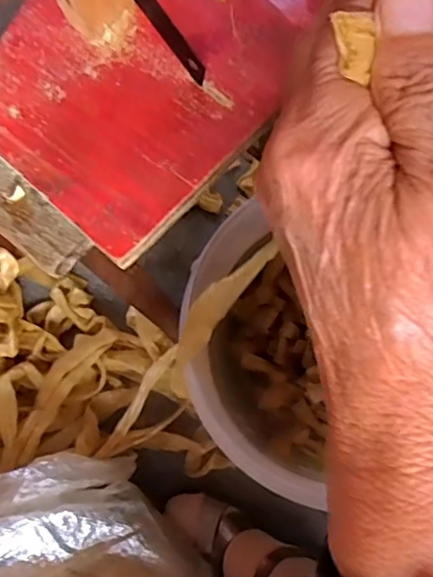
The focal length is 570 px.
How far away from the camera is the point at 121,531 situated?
51.9 centimetres

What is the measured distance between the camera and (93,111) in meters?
0.275

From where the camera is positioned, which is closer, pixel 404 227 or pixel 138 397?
pixel 404 227

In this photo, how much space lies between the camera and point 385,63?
13.1 cm

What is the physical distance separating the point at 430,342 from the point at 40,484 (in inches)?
18.92

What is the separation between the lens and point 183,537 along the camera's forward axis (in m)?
0.588

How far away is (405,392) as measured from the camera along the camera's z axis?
0.125m

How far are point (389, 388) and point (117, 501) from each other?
466 mm

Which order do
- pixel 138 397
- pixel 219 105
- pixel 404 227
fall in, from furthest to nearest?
pixel 138 397 > pixel 219 105 > pixel 404 227

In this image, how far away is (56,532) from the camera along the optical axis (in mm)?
490

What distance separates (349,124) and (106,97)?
17.6 centimetres

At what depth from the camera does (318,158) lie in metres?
0.128

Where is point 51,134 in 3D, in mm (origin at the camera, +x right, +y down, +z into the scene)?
(-76, -72, 275)

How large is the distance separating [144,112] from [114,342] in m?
0.429

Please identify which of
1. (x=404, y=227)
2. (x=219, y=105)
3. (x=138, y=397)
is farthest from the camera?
(x=138, y=397)

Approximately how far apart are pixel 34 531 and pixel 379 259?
1.488 feet

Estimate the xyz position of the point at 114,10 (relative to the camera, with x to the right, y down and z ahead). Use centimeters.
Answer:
(-4.8, -13.4, 28.0)

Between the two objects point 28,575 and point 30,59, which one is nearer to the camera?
point 30,59

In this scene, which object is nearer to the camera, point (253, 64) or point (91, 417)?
point (253, 64)

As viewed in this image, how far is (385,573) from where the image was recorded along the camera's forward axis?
5.03 inches

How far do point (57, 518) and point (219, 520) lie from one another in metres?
0.182

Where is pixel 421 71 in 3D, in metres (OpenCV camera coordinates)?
(0.047, -0.050, 0.126)

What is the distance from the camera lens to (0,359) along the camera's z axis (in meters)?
0.677
